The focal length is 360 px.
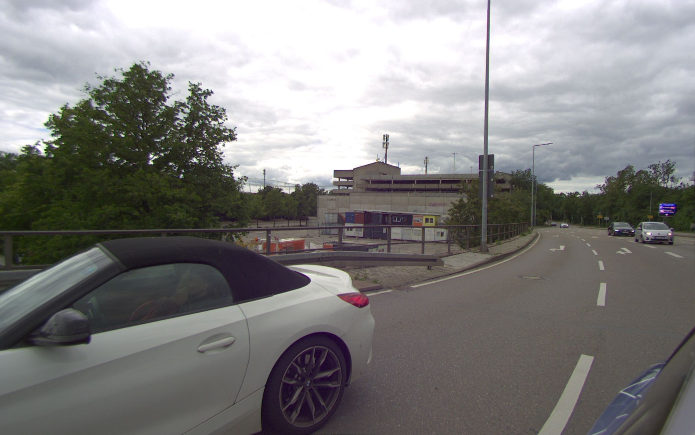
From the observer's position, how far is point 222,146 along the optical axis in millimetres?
20030

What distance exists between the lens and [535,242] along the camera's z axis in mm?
22628

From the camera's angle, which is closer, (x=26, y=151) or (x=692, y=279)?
(x=692, y=279)

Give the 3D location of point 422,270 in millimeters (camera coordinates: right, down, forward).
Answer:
(2133, 1464, 9645)

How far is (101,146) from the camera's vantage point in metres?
14.2

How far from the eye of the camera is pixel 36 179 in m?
19.0

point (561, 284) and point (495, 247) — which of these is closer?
point (561, 284)

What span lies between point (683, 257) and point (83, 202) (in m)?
25.5

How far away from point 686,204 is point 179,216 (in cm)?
8791

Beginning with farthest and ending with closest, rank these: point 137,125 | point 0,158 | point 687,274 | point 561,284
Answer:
point 0,158 > point 137,125 > point 687,274 > point 561,284

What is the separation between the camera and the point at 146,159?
18.1m

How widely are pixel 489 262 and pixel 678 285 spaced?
5002 mm

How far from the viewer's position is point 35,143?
19947mm

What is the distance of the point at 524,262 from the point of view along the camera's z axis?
1265 cm

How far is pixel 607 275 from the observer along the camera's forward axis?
961cm

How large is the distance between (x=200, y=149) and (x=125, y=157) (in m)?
3.76

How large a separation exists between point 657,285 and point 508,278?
3165 millimetres

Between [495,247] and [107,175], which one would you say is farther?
[495,247]

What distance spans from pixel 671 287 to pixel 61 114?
27536 millimetres

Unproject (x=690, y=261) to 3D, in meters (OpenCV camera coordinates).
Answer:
(12.65, 1.68, 13.05)

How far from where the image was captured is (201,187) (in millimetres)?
17890

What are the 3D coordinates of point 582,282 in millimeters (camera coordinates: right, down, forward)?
(5656, 1576, 8461)

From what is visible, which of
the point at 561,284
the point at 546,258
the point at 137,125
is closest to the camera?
the point at 561,284
